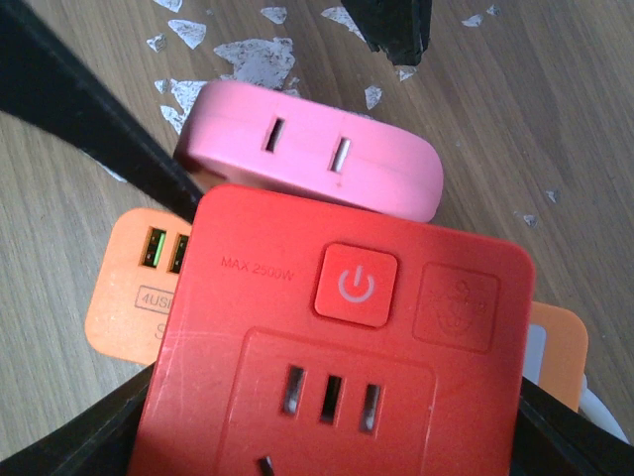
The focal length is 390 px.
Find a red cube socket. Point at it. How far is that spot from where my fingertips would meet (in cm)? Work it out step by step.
Where the fingertips would meet: pixel (320, 372), depth ~ 9.6 cm
Red cube socket: pixel (342, 341), depth ~ 6.3 cm
Forward = object depth - fingertip depth = 6.3 - 9.6 = -3.3 cm
Right of the fingertips ~ 0.3 cm
Down from the fingertips ~ -1.6 cm
Straight-line distance = sqrt(forward**2 + right**2 + down**2) = sqrt((-3.3)**2 + 0.3**2 + (-1.6)**2) = 3.7 cm
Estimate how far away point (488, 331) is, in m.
0.063
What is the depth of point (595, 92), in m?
0.167
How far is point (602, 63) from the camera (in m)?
0.169
